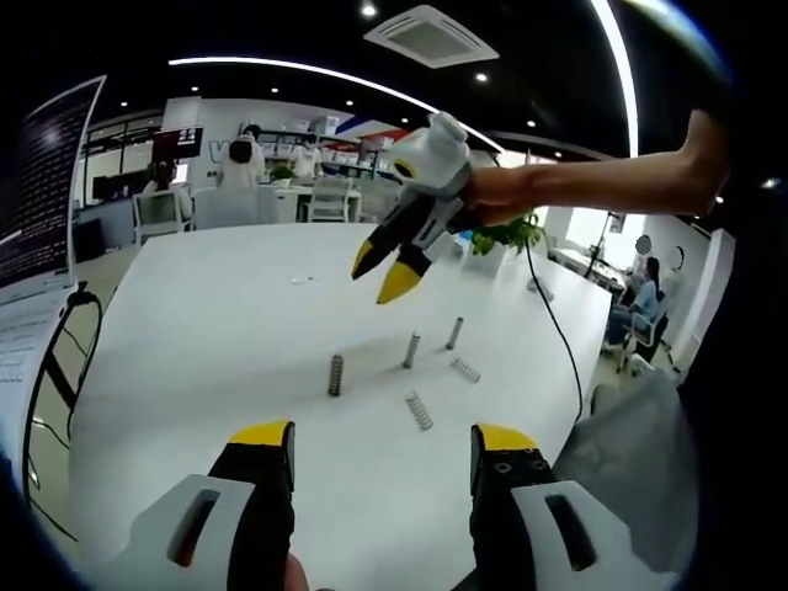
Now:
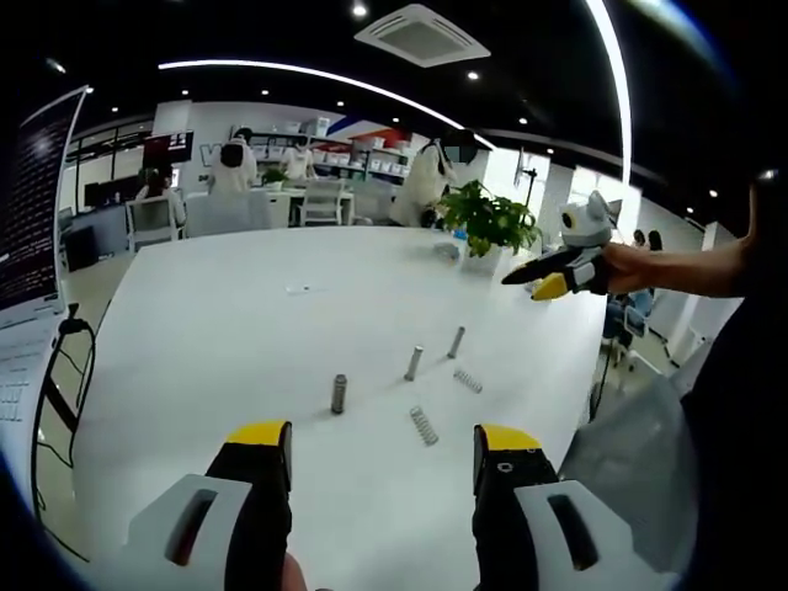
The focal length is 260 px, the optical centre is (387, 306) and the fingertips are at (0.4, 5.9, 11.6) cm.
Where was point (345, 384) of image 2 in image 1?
[342, 365]
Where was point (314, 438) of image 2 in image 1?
[312, 420]
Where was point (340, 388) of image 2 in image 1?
[337, 369]
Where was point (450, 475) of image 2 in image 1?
[446, 464]
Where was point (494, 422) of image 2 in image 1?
[491, 421]
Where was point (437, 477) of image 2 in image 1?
[433, 465]
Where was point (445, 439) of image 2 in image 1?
[440, 423]
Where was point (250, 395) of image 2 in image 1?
[250, 377]
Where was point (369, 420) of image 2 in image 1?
[367, 405]
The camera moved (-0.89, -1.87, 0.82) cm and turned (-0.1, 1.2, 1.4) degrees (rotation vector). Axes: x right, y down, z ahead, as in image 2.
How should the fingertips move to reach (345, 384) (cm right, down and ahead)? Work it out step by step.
Match in image 1: (342, 365)
Lens distortion: too large to triangulate
Estimated depth ≈ 27.3 cm
Right of the camera ≈ -4.7 cm
Down from the camera ≈ 8.5 cm
From the fingertips = (right, down, depth) - fingertips = (-4.7, 8.5, 27.3) - (0.4, 5.9, 11.6) = (-5.1, 2.6, 15.7) cm
Between the fingers? no
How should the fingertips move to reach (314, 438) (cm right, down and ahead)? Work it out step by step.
Match in image 1: (312, 420)
Lens distortion: too large to triangulate
Estimated depth ≈ 25.4 cm
Right of the camera ≈ -8.1 cm
Down from the camera ≈ 14.6 cm
From the fingertips = (right, down, depth) - fingertips = (-8.1, 14.6, 25.4) - (0.4, 5.9, 11.6) = (-8.5, 8.7, 13.8) cm
Between the fingers? no
